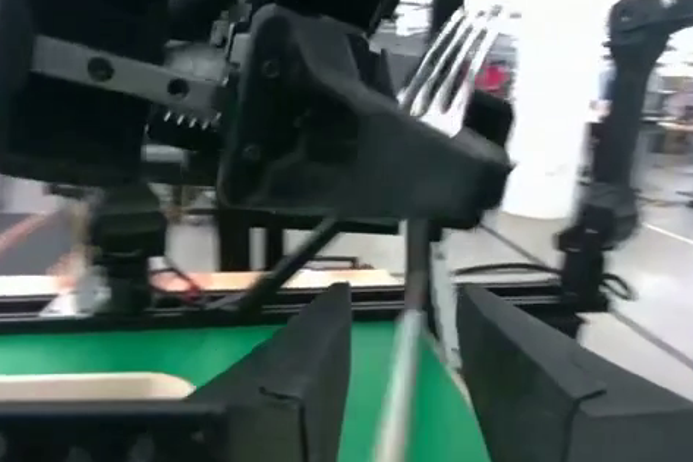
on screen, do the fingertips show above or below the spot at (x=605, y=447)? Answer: above
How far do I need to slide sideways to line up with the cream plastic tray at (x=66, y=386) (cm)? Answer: left by 28.1
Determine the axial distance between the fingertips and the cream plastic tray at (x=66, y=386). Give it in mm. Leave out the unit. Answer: 253
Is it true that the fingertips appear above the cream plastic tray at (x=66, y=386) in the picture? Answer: yes
